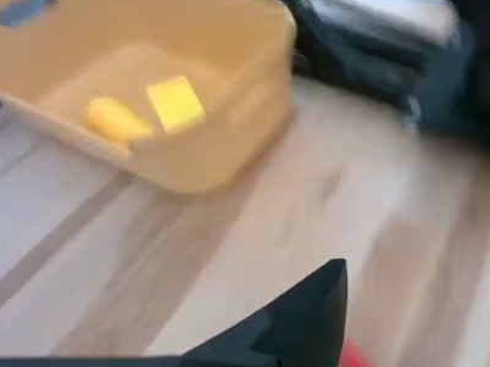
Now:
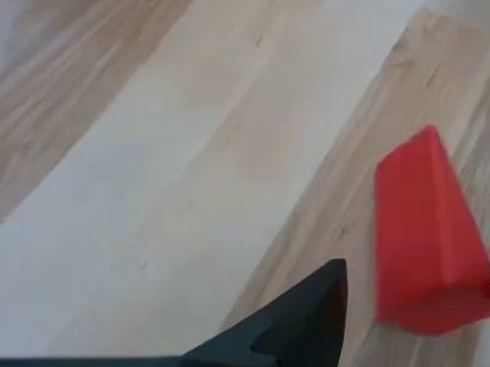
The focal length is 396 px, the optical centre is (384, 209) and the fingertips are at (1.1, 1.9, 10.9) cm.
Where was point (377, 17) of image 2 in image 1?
[359, 223]
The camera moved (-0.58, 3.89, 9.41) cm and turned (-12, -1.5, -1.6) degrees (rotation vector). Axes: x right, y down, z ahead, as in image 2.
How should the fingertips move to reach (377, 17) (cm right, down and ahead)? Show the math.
Match in image 1: (359, 223)
Lens distortion: small
Corrected for the turn = (359, 223) rotated by (12, 1.5, 1.6) degrees = (370, 139)
Parallax in y = 139 - 17 = 122 px
Pixels from centre = 139 - 209 = -70 px
Depth = (focal length × move down - pixels from centre × move ahead) / parallax = (396 × 3.89 - (-70) × 9.41) / 122 = (1540.44 - (-658.7)) / 122 = 2199.14 / 122 = 18.0 cm
Right of the camera = (x - centre x) × depth / focal length = (377 - 384) × 18.0 / 396 = -0.3 cm
Down from the camera = (y - centre y) × depth / focal length = (17 - 209) × 18.0 / 396 = -8.7 cm
Offset = (right, down, depth) - fingertips = (-0.3, -8.7, 18.0) - (1.1, 1.9, 10.9) = (-1.4, -10.6, 7.1) cm
Would the fingertips close on that exact spot? no
